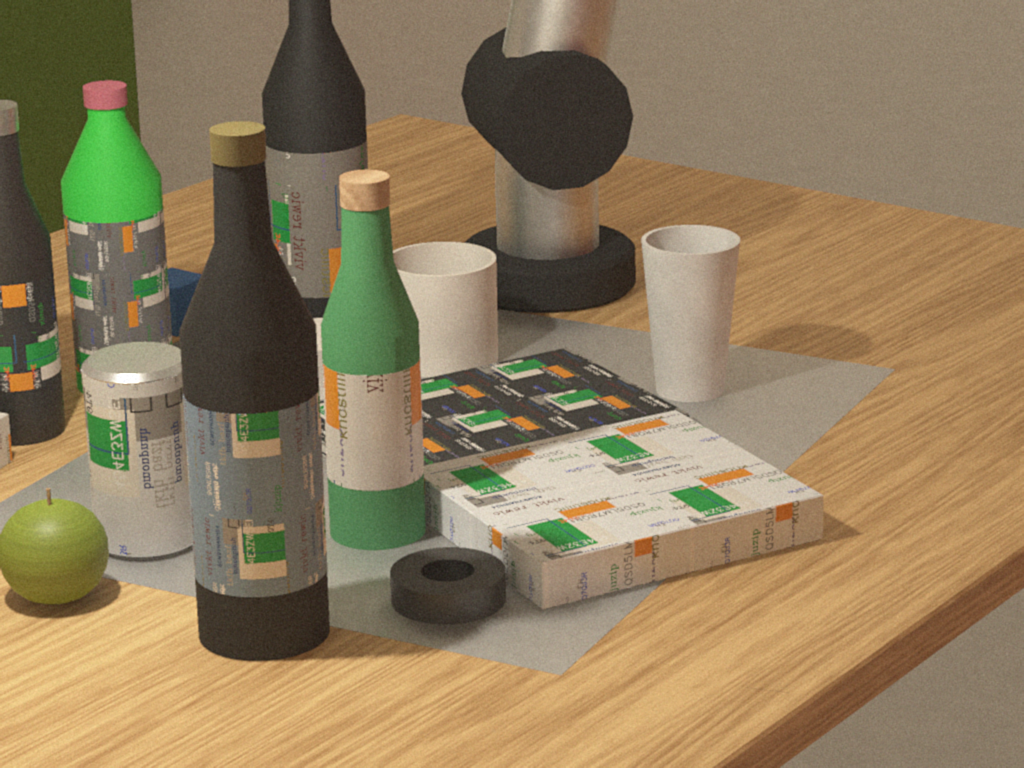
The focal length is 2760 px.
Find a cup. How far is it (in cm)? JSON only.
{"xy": [690, 307], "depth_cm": 190.5}
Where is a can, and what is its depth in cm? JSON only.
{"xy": [138, 449], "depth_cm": 166.9}
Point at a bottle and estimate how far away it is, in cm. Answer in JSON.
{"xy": [253, 427], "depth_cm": 151.4}
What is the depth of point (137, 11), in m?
6.062
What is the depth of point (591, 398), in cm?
191.7
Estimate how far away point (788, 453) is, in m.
1.844
